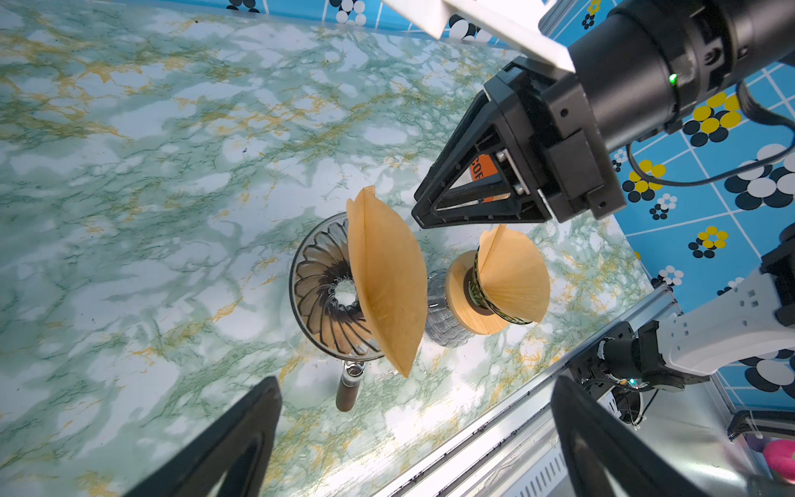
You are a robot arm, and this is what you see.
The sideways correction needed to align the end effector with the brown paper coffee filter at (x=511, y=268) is 0.116 metres right.
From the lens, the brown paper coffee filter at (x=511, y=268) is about 0.324 metres away.
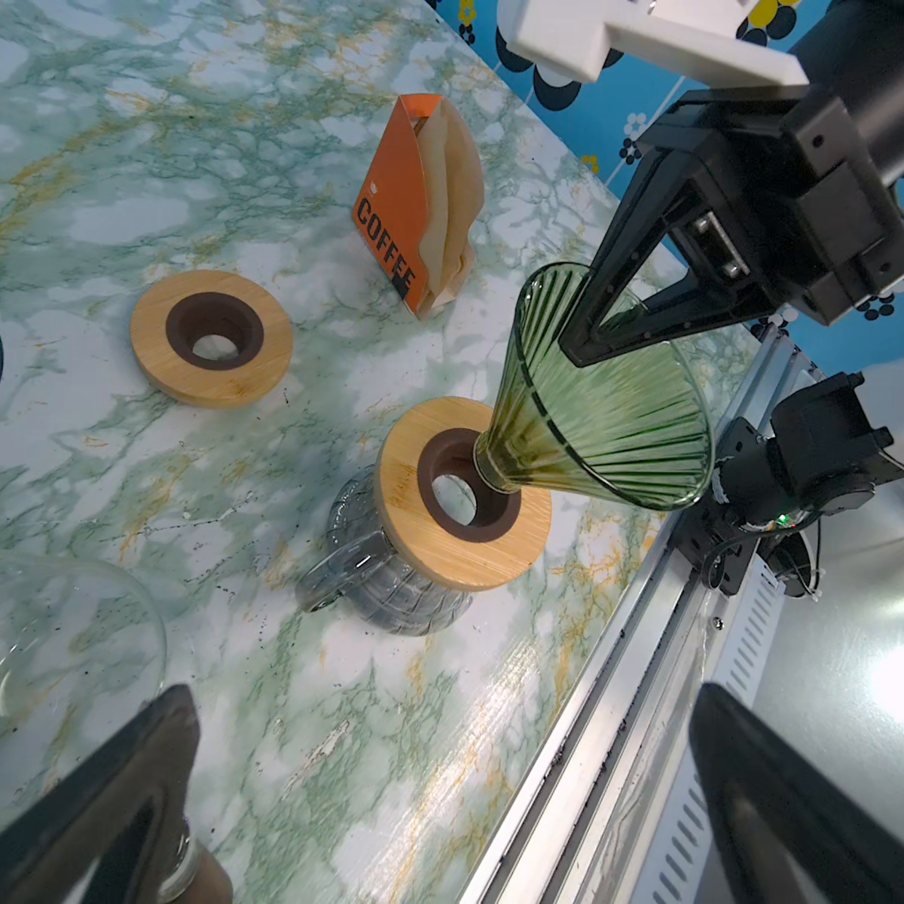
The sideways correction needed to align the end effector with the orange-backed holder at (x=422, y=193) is 0.009 metres left.
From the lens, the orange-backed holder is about 0.392 metres away.
